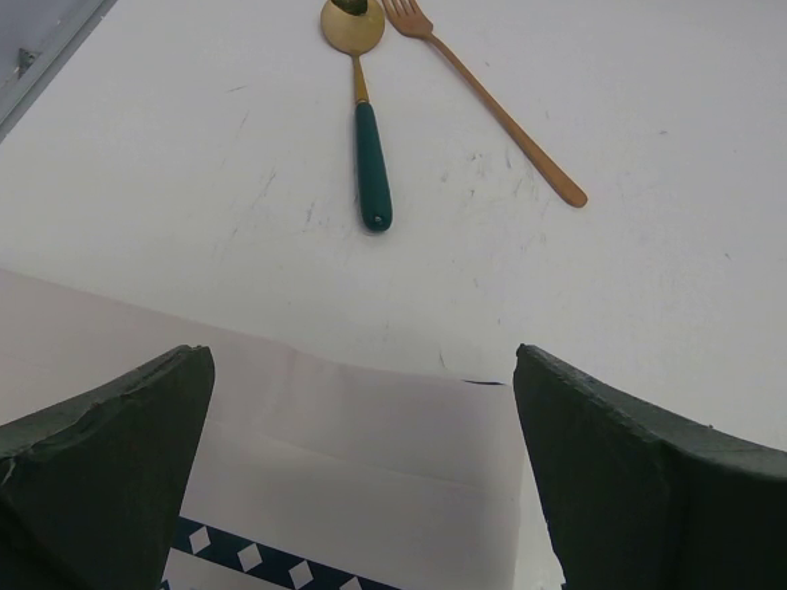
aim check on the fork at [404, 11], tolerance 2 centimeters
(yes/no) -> no
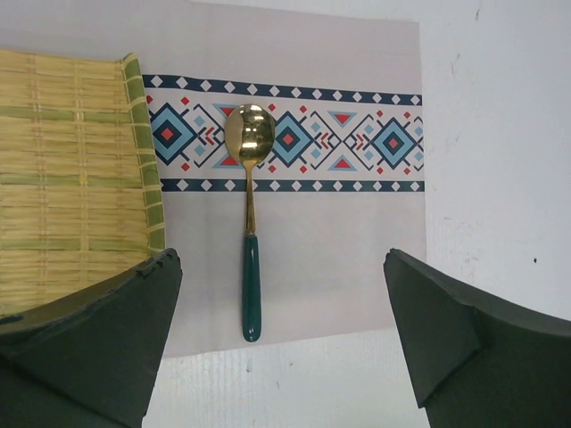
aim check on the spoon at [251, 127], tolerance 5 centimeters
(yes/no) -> yes
